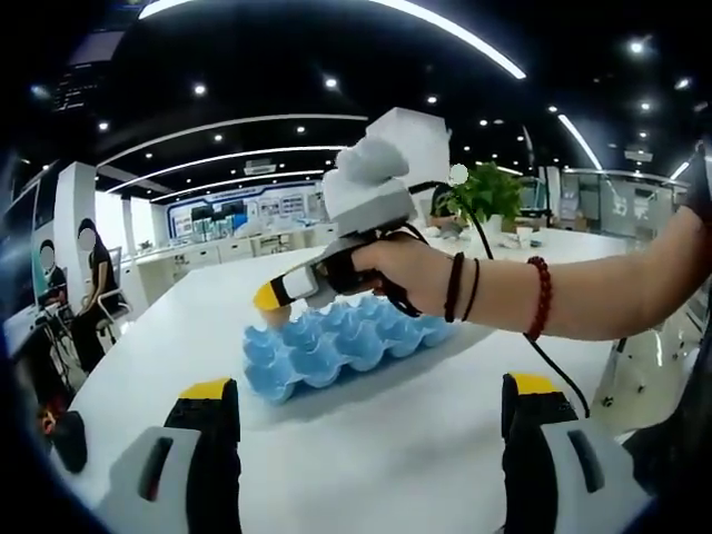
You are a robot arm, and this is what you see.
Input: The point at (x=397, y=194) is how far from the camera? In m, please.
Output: 0.180
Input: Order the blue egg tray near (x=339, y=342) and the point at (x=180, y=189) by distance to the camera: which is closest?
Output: blue egg tray near (x=339, y=342)
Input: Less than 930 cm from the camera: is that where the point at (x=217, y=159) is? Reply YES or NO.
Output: YES
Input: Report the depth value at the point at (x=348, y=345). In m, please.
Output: 0.244
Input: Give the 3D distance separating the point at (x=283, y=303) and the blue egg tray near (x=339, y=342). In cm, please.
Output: 7.4
